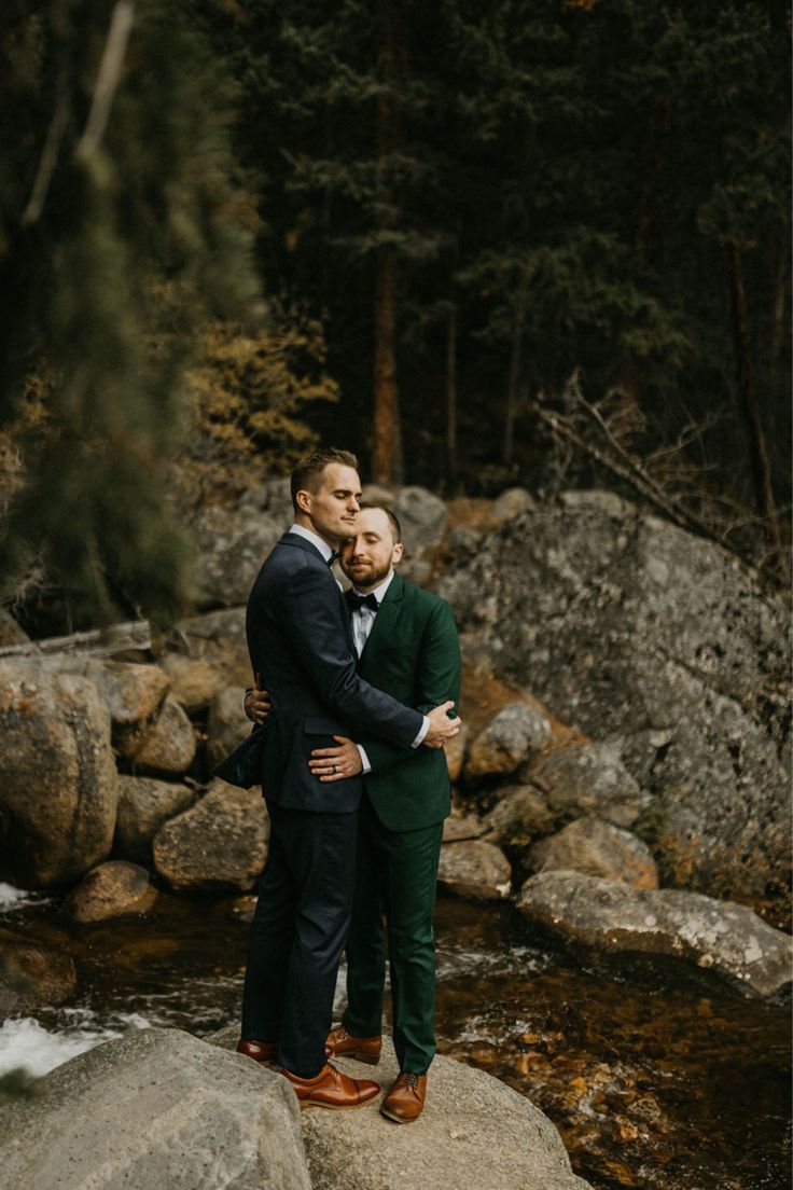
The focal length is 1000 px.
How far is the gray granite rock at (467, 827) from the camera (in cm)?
850.8
